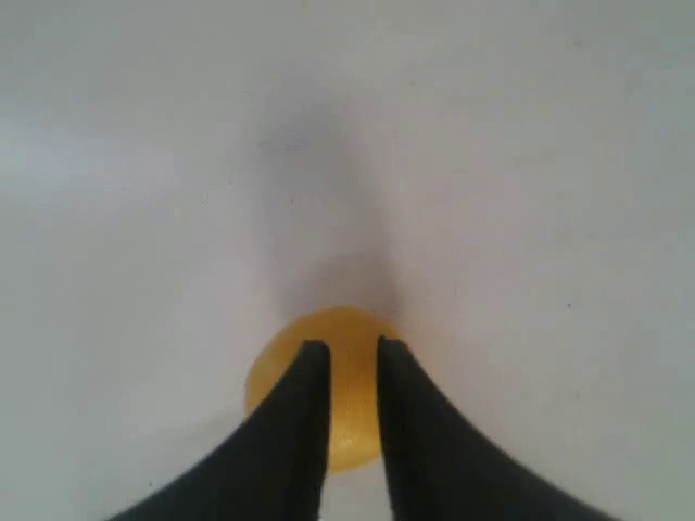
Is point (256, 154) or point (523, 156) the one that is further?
point (256, 154)

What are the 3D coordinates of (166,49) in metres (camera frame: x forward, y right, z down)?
(0.272, -0.090, -0.094)

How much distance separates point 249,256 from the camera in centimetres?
24.4

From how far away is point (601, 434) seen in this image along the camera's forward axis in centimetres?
18.3

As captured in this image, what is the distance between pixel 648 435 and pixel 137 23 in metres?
0.293

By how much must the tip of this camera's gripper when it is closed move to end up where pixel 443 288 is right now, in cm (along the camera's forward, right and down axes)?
(8.9, 3.7, -1.2)

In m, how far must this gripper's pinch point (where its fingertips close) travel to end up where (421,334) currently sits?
0.096

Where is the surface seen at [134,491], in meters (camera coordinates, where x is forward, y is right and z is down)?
(0.259, -0.101, 0.122)

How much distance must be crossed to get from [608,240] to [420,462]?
143 millimetres

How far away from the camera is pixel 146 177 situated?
27.0 cm

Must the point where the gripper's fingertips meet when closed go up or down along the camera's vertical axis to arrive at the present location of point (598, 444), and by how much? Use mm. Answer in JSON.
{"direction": "down", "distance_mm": 39}

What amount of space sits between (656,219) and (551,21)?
8.2 centimetres

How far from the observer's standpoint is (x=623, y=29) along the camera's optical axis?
0.621 feet

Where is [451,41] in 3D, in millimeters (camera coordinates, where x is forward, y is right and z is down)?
(215, 42, -78)

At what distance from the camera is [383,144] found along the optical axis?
0.732 ft

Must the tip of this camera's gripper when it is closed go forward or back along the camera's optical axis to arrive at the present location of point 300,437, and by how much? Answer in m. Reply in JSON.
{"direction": "back", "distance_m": 0.042}

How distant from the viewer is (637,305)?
0.595 feet

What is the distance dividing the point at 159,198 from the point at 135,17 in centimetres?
9.9

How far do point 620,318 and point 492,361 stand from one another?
0.046m

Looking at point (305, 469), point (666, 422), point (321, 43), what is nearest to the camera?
point (305, 469)

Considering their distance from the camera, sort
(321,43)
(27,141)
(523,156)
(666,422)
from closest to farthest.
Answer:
(666,422) → (523,156) → (321,43) → (27,141)

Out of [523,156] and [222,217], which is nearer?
[523,156]

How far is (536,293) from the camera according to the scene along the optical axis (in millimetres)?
195

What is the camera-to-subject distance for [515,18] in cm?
20.6

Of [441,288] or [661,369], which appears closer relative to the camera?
[661,369]

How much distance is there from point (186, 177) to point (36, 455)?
0.552ft

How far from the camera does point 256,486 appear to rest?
0.065 metres
